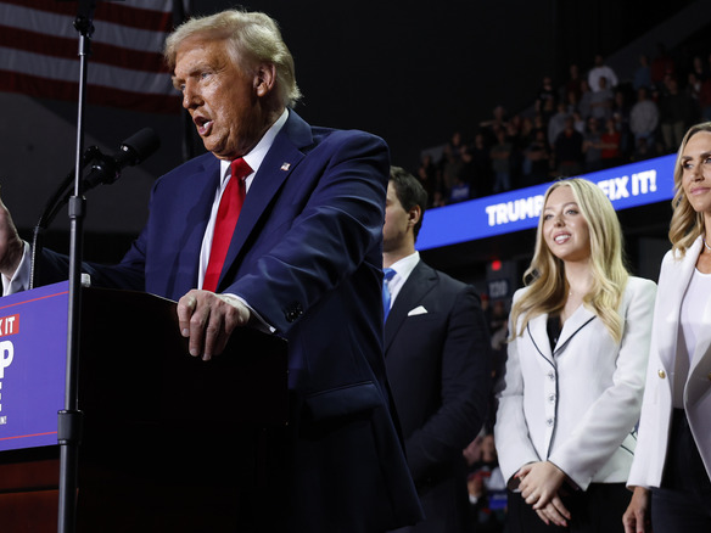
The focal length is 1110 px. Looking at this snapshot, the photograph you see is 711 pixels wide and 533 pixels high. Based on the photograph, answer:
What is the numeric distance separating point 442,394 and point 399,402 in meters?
0.14

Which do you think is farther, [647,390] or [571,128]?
[571,128]

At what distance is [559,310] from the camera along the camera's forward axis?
11.4ft

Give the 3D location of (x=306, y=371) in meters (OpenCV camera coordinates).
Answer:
(-0.08, 0.17, 1.82)

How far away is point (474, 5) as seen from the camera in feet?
64.5

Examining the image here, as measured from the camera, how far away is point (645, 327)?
10.9 feet

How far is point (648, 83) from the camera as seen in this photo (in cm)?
1464

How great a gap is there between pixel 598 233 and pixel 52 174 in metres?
13.9

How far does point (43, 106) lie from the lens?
16359 mm

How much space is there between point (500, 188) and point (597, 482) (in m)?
12.1

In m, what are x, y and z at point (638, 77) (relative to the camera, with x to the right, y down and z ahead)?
(3.82, -2.56, 14.90)

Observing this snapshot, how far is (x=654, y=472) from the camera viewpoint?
2723 mm

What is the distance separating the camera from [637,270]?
15454 mm

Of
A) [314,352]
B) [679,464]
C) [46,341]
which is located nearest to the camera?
[46,341]

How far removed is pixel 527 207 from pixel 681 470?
11.8m

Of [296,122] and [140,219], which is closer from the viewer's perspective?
[296,122]

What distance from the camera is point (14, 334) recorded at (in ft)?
5.19

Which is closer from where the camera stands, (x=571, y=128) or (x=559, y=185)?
(x=559, y=185)

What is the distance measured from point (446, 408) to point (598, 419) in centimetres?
52

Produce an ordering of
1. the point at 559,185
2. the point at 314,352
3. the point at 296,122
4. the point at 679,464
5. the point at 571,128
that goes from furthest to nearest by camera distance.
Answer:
1. the point at 571,128
2. the point at 559,185
3. the point at 679,464
4. the point at 296,122
5. the point at 314,352

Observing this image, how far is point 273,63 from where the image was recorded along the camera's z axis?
7.15 feet

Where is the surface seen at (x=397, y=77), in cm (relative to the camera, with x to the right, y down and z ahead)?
(73, -330, 1927)

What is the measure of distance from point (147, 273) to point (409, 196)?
1878 millimetres
